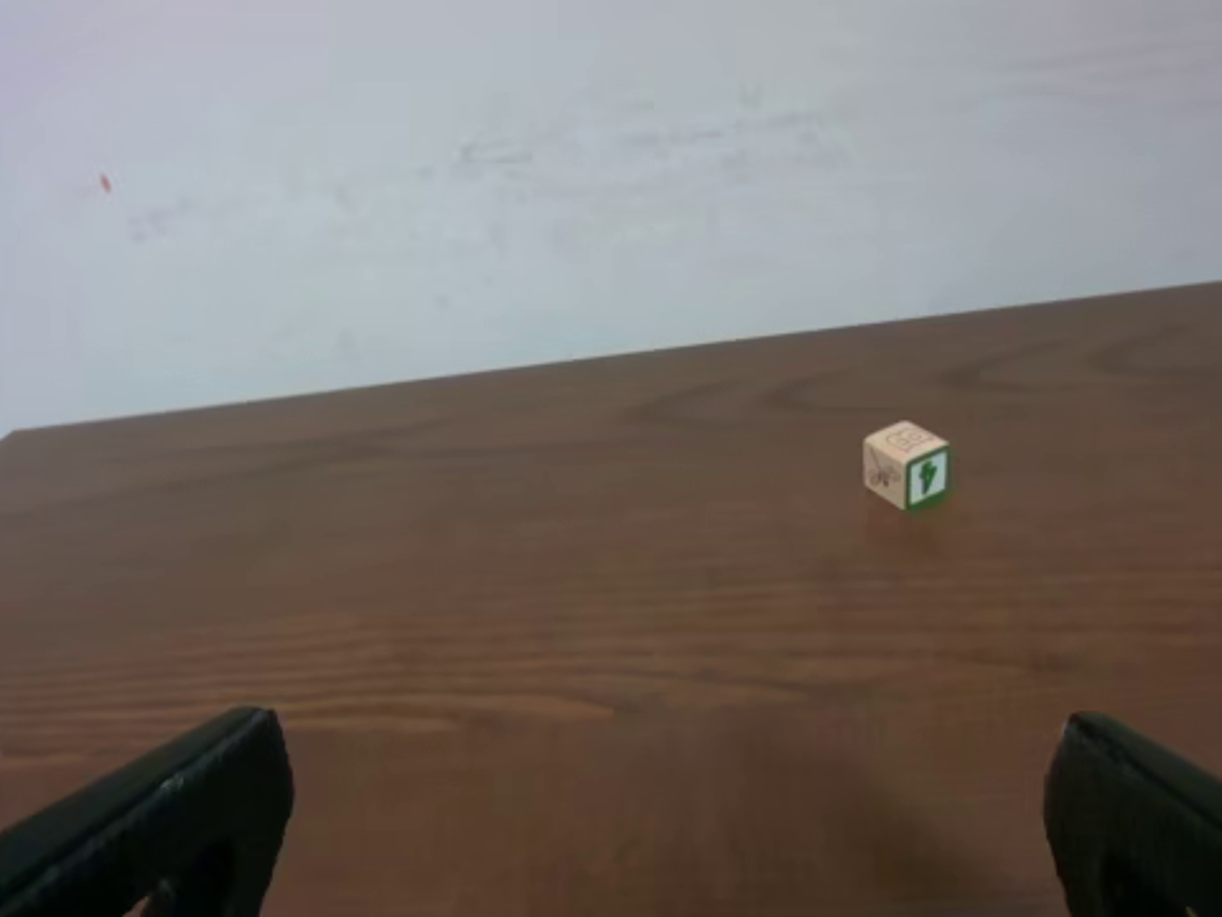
100 millimetres wide hole, the block near (905, 449) pass or not -> yes
Please tell me the depth of the block near (905, 449) as seen from the camera. -> 400 millimetres or so.
